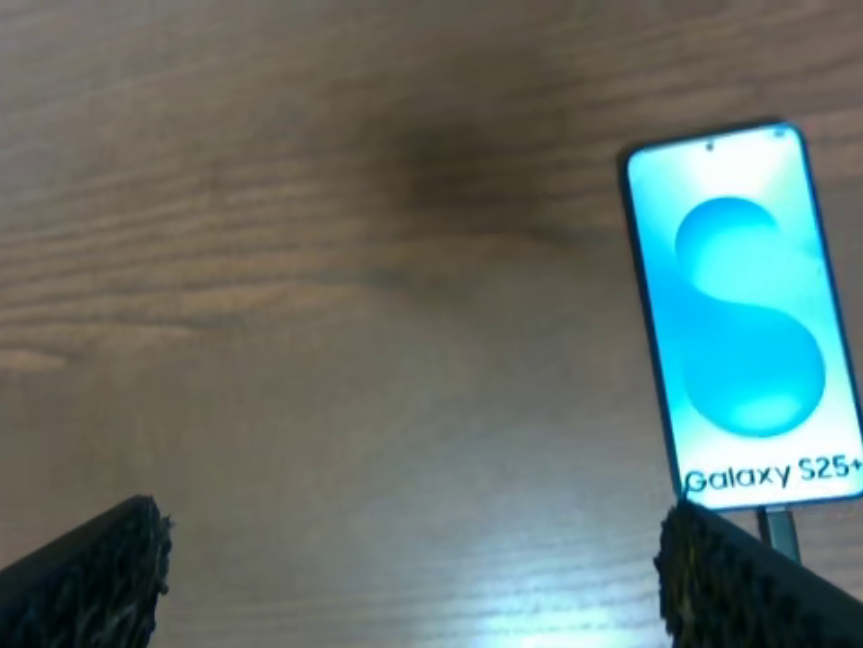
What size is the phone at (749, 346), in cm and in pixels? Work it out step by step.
True size ~ 15.6 cm
Opposite edges: (713, 132), (777, 505)
Size in the image = sqrt((777 - 713)**2 + (505 - 132)**2) = 378 px
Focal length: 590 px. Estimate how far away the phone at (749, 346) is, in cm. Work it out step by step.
Depth = focal length * true size / size in the image = 590 * 15.6 / 378 = 24.3 cm
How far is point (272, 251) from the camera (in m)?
0.284
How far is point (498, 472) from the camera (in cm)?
25.9
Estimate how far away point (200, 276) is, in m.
0.288
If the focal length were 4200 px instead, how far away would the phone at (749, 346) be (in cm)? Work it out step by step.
Depth = focal length * true size / size in the image = 4200 * 15.6 / 378 = 173.3 cm
